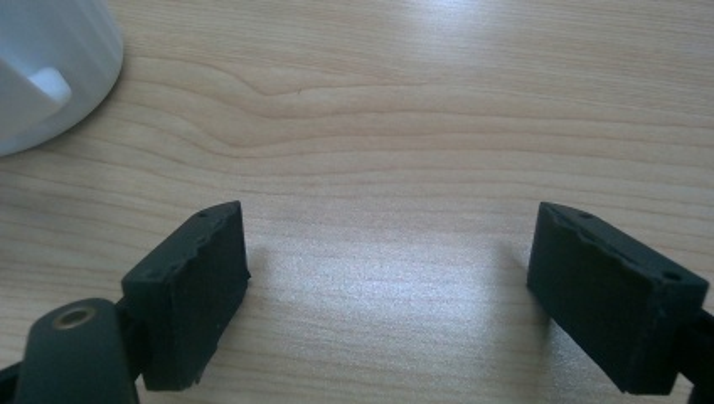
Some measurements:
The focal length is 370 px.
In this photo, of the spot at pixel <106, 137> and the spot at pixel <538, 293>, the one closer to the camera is the spot at pixel <538, 293>.
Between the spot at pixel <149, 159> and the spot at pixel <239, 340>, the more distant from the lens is the spot at pixel <149, 159>.
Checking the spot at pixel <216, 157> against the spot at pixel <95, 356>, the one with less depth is the spot at pixel <95, 356>.
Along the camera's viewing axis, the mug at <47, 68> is 10.8 cm out.
